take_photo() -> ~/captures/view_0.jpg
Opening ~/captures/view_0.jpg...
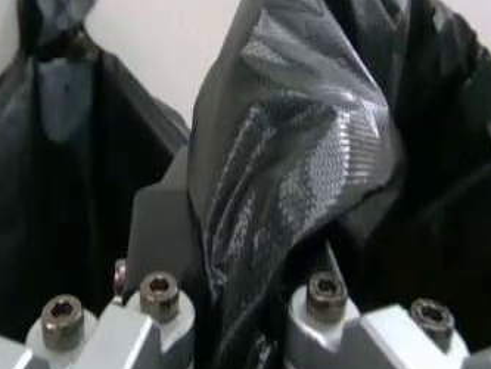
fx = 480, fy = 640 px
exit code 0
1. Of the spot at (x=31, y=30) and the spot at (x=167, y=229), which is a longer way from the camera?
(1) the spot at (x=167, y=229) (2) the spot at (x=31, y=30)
(2) the spot at (x=31, y=30)
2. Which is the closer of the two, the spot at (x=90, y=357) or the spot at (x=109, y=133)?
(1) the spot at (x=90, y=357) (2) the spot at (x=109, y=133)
(1) the spot at (x=90, y=357)
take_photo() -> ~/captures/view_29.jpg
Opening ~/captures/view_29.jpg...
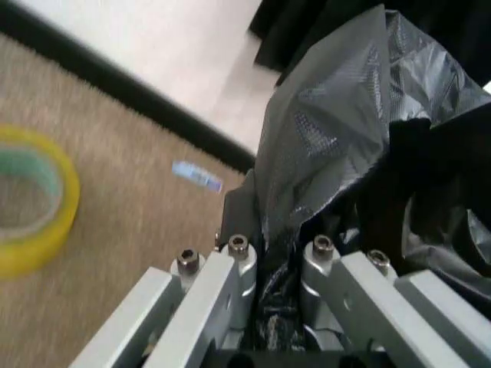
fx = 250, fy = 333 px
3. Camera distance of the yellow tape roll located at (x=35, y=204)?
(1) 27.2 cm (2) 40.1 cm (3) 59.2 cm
(1) 27.2 cm
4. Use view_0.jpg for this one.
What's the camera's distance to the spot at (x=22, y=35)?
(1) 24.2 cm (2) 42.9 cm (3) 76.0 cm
(2) 42.9 cm
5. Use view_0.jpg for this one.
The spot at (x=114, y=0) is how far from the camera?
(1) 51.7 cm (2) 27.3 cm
(1) 51.7 cm
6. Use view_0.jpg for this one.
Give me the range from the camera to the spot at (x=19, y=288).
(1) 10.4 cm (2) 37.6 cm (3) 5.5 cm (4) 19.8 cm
(2) 37.6 cm
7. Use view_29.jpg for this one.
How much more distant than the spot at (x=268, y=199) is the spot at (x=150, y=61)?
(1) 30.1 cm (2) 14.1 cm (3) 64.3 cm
(1) 30.1 cm
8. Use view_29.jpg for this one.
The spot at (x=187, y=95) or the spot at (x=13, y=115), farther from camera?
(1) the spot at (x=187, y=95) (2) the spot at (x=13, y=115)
(1) the spot at (x=187, y=95)
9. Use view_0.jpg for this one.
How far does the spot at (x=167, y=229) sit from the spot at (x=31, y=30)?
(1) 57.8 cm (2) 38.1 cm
(2) 38.1 cm
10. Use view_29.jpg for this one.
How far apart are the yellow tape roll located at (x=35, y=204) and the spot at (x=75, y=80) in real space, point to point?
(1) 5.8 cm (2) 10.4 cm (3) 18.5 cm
(3) 18.5 cm
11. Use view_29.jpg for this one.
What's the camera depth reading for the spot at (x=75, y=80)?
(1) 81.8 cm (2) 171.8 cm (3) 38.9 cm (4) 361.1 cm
(3) 38.9 cm
